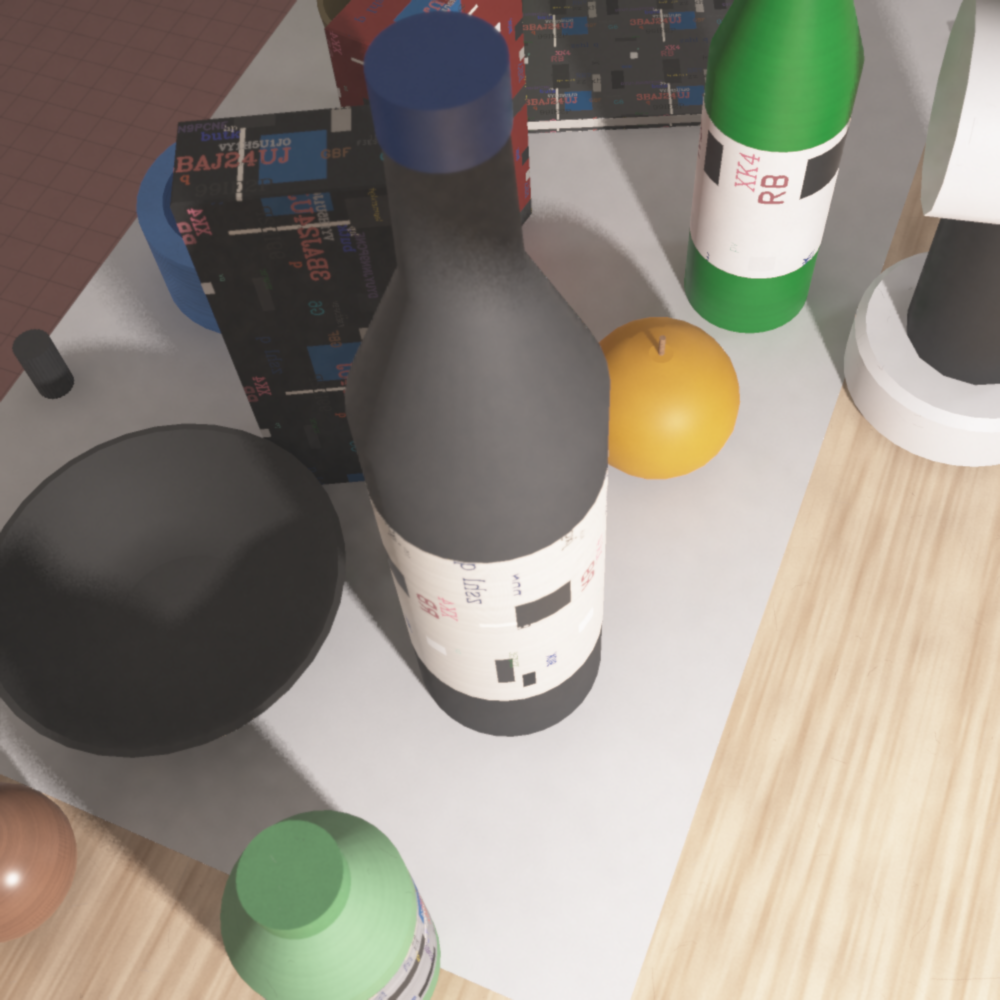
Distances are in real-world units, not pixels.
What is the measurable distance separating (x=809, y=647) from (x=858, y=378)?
0.126m

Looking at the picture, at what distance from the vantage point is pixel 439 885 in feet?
1.526

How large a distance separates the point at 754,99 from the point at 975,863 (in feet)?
0.981

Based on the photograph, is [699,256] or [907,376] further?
[699,256]

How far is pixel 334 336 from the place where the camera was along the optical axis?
1.531 feet

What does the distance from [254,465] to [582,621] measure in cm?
17.4

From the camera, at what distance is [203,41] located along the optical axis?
5.385 feet

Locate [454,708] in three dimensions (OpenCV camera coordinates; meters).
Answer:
(-0.018, 0.082, 0.484)

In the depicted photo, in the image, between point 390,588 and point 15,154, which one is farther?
point 15,154

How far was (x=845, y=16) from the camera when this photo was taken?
0.454 m

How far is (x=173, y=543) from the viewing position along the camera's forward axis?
54.1cm

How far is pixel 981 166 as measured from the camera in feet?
1.361

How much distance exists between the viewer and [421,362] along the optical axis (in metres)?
0.311

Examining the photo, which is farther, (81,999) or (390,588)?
(390,588)

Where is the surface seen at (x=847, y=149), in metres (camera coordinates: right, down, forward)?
(0.181, -0.183, 0.644)

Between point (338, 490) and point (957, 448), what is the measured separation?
0.889ft

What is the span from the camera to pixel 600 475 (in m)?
0.365
